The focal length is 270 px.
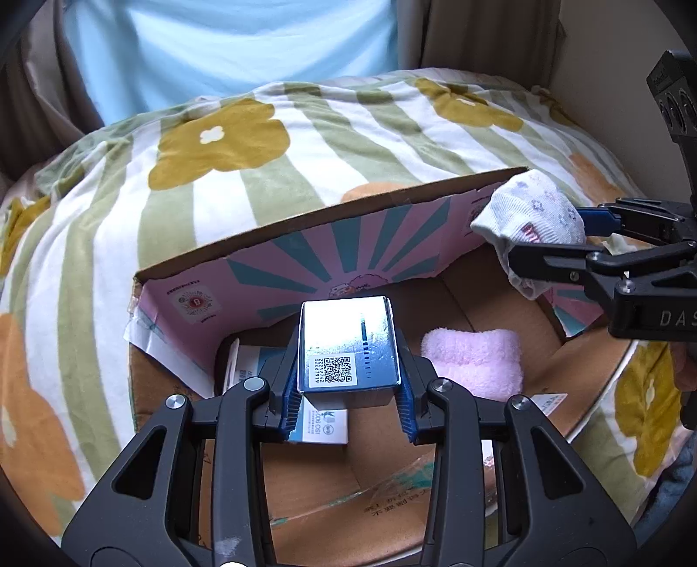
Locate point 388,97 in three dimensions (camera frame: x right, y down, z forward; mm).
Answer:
(86, -370, 500)

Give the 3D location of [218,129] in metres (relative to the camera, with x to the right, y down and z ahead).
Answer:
(-0.228, -0.238, 0.384)

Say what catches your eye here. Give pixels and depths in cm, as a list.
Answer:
- blue curtain (235, 48): 57.2 cm
- cardboard box (303, 223): 15.3 cm

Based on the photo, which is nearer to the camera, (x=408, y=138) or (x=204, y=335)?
(x=204, y=335)

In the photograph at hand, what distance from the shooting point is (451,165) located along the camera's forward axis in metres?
0.39

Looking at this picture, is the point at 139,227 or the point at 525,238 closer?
the point at 525,238

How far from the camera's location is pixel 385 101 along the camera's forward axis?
0.50 metres

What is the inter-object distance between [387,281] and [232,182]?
22.7cm

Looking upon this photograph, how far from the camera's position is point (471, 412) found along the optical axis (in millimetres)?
63

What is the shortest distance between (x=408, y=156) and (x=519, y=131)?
321mm

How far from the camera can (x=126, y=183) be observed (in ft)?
1.04

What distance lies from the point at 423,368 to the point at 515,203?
0.345 ft

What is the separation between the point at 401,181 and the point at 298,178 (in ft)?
0.42

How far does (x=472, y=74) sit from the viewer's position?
2.174ft

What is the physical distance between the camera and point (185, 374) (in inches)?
5.35

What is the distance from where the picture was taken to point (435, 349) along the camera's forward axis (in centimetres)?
17.4

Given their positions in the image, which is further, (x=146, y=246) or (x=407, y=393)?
(x=146, y=246)

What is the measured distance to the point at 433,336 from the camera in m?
0.18
